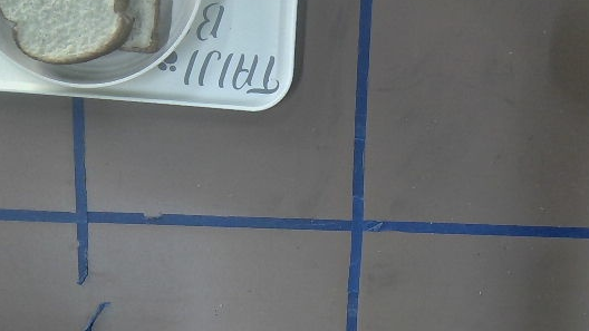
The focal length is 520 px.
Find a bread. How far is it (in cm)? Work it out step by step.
Location: (59, 13)
Opposite edges: (8, 18), (132, 18)
Apparent size = 132 - 8 = 124 px
Physical size ≈ 9.6 cm
Depth = focal length · physical size / apparent size = 520 · 9.6 / 124 = 40.3 cm
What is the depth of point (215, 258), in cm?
46.8
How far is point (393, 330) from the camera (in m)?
0.49
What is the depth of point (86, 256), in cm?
46.3
